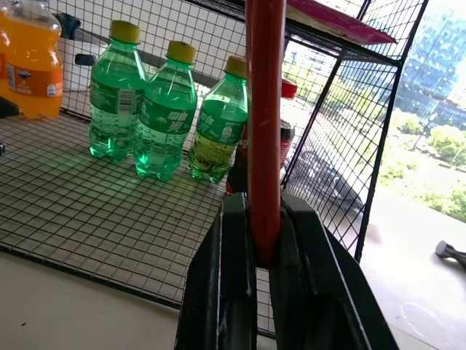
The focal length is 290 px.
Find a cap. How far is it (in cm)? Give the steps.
Position in the image: (124, 30)
Edges: (110, 28), (139, 35)
Size in pixels = √((139 - 110)² + (35 - 28)²) = 30 px
True size ≈ 3.0 cm
Distance = focal length · true size / size in pixels = 290 · 3.0 / 30 = 29.0 cm
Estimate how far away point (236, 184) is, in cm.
36.3
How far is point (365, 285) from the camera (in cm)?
6.3
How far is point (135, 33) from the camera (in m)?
0.301
